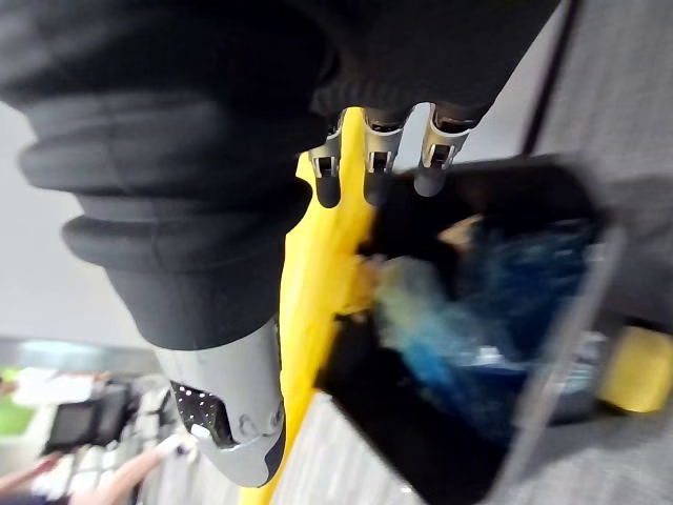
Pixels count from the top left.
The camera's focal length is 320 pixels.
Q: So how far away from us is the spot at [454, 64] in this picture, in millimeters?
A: 60
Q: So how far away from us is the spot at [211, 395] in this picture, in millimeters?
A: 61
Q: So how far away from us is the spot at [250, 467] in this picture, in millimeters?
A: 71
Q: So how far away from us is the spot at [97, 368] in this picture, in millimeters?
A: 387
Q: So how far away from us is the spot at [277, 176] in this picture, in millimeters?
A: 54
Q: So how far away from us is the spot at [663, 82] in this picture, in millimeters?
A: 500
